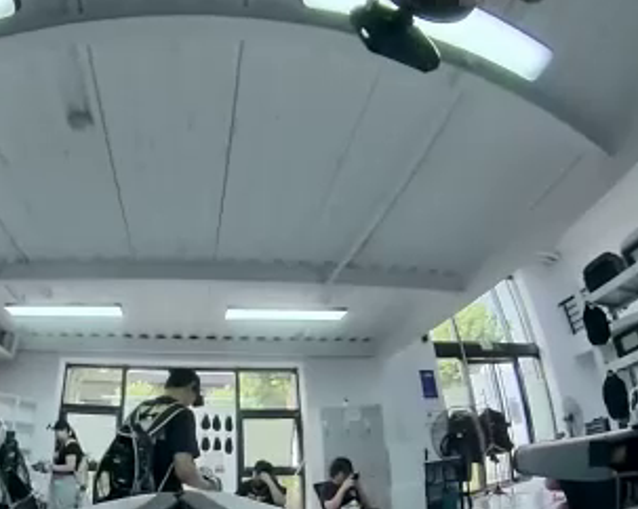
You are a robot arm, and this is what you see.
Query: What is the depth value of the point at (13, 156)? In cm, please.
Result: 142.4 cm
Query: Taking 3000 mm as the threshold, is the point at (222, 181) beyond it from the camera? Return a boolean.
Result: False
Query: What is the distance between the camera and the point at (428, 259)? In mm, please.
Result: 3486 mm
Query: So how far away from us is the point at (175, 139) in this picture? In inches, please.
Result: 70.9 in
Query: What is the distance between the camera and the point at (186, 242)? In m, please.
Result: 2.553 m
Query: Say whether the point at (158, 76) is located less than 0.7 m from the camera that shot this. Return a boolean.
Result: False
